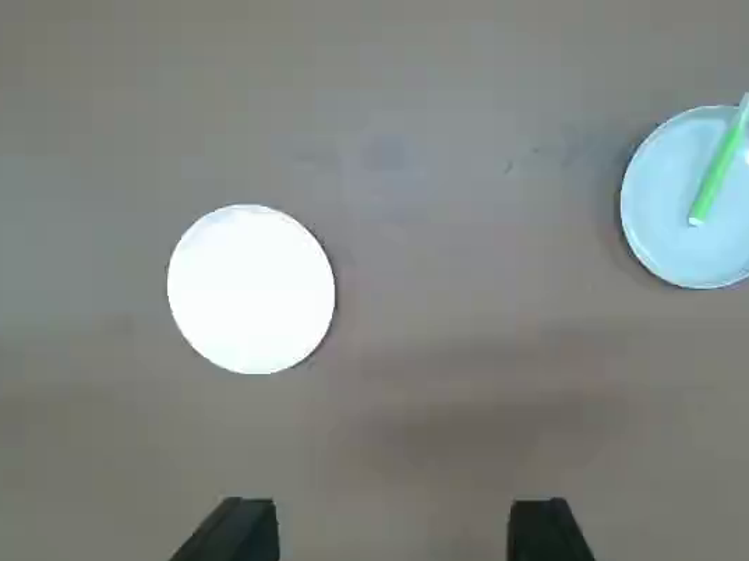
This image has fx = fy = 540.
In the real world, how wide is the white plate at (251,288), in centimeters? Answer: Around 18.7 cm, I'd say.
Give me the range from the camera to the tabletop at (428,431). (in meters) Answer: Its depth is about 0.626 m.
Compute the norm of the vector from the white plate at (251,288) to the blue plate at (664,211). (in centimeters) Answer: 45.5 cm
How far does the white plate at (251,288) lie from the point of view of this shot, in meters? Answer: 0.599 m, roughly.
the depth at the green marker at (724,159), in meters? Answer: Somewhere near 0.546 m.
